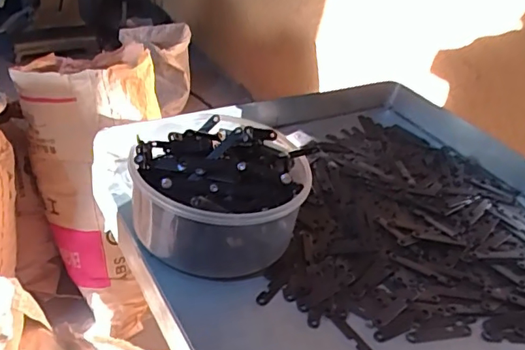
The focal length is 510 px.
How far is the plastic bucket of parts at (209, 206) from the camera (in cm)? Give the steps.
Edges: (131, 187), (311, 187)
Physical span ~ 15.3 cm
Span in the image = 311 - 131 = 180 px
Distance = focal length * physical span / span in the image = 510 * 15.3 / 180 = 43.4 cm
